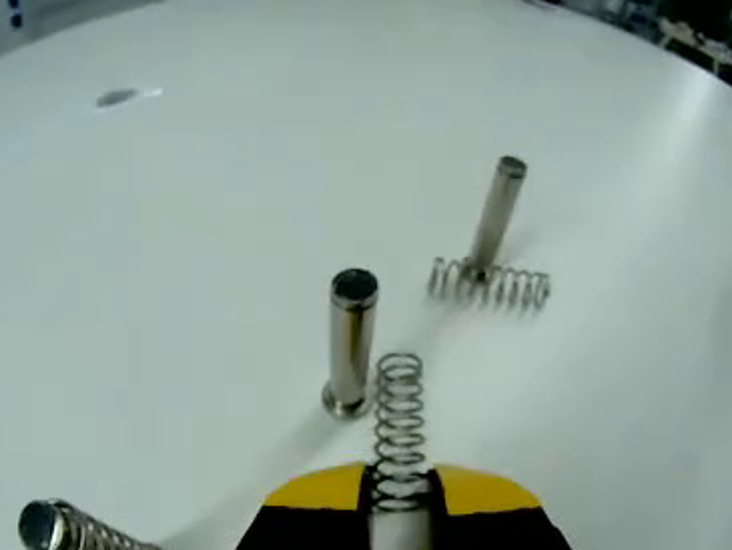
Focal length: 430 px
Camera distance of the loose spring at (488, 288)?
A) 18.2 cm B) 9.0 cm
A) 18.2 cm

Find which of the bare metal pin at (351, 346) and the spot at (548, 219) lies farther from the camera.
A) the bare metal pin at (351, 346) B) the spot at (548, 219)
B) the spot at (548, 219)

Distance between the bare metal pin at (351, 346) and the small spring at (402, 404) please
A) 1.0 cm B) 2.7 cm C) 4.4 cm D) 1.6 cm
C) 4.4 cm

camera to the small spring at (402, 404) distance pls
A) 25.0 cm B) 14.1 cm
B) 14.1 cm

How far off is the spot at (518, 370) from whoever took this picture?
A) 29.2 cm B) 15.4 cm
B) 15.4 cm

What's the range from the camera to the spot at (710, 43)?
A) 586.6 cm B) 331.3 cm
B) 331.3 cm

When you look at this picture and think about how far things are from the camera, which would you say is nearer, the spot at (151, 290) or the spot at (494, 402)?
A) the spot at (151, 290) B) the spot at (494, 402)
B) the spot at (494, 402)

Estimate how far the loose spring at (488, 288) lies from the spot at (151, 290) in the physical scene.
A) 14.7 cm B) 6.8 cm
A) 14.7 cm

